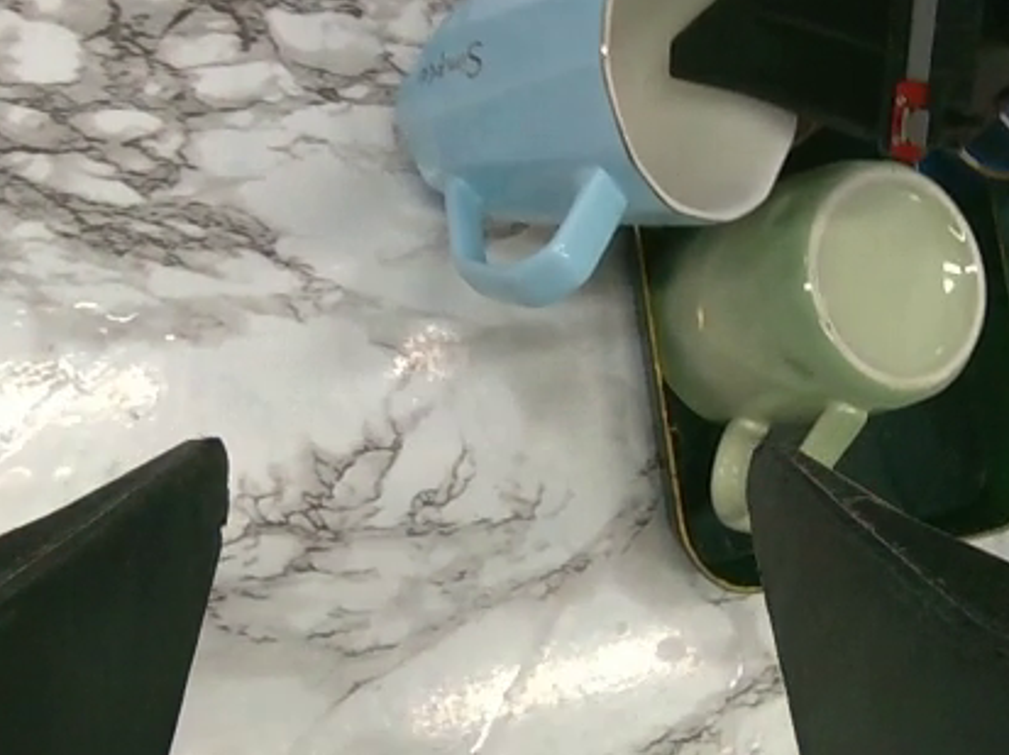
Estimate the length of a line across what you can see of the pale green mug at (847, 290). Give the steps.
Actual size ≈ 11.2 cm
Endpoints: (689, 405), (958, 211)
Size in pixels = √((958 - 689)² + (405 - 211)²) = 332 px
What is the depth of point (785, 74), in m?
0.27
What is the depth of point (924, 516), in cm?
40.5
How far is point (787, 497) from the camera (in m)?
0.13
